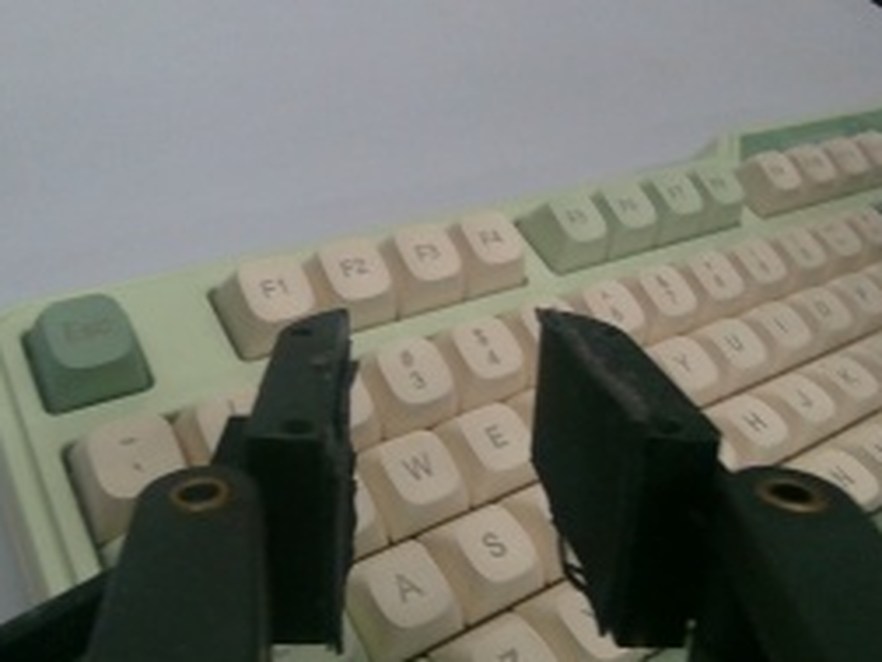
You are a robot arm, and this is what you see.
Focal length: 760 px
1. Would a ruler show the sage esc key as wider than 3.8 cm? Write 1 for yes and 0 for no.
0
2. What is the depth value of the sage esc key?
around 13.3 cm
